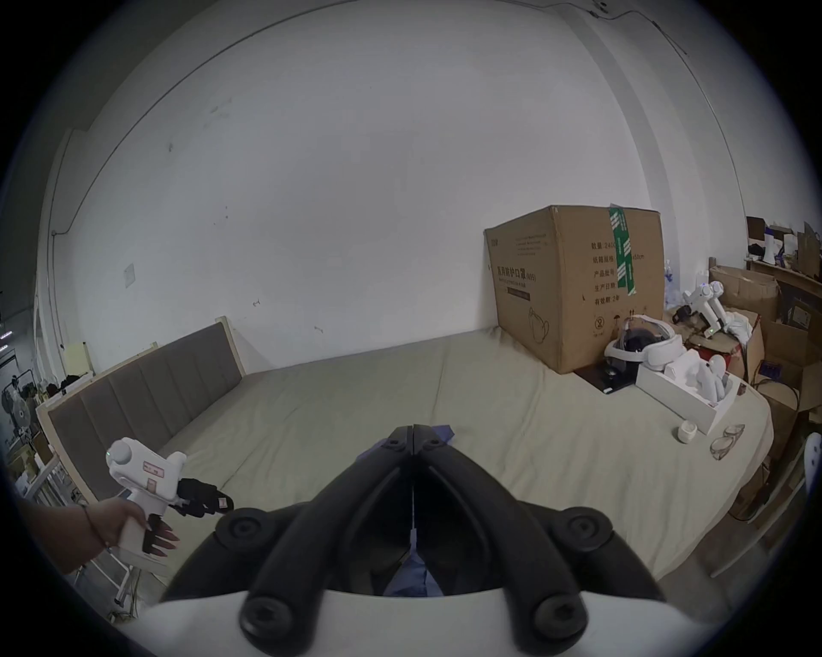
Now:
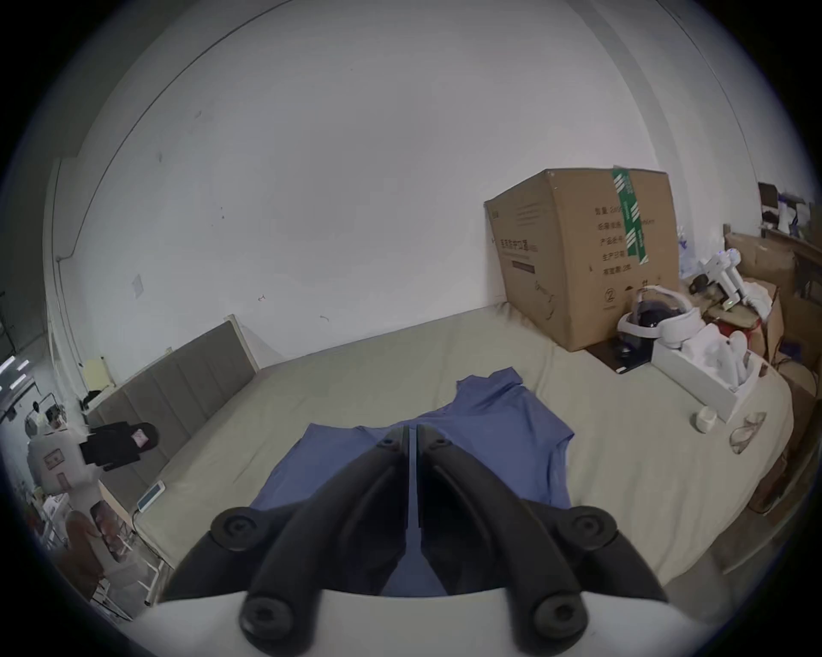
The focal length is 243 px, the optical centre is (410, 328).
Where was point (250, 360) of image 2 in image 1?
[237, 365]
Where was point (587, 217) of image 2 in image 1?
[583, 251]
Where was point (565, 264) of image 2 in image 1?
[560, 293]
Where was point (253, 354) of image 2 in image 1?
[241, 359]
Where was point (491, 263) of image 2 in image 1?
[485, 289]
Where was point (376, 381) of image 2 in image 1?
[372, 394]
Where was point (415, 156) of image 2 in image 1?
[422, 179]
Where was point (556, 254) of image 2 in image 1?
[552, 284]
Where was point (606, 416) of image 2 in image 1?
[595, 431]
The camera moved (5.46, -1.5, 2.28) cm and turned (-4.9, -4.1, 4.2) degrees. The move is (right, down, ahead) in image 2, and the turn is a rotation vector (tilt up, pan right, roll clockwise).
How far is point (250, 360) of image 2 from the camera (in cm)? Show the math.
Same point in image 1: (237, 365)
Lens distortion: too large to triangulate
Estimated depth ≈ 127.2 cm
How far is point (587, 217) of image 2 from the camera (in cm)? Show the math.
Same point in image 1: (583, 251)
Lens distortion: too large to triangulate
Estimated depth ≈ 46.5 cm
